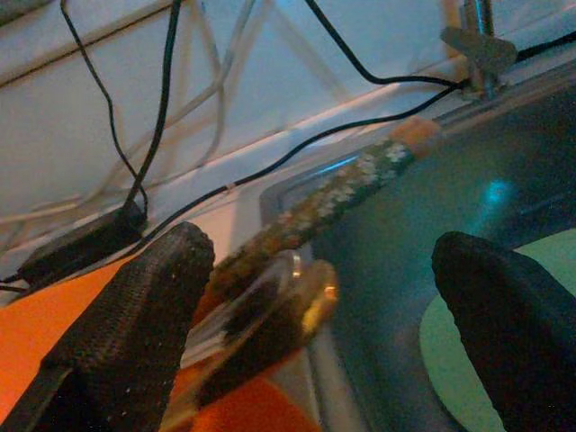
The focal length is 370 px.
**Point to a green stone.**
not in this picture

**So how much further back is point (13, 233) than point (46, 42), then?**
94 mm

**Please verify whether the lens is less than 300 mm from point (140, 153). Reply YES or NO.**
NO

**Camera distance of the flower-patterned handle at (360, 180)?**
107 mm

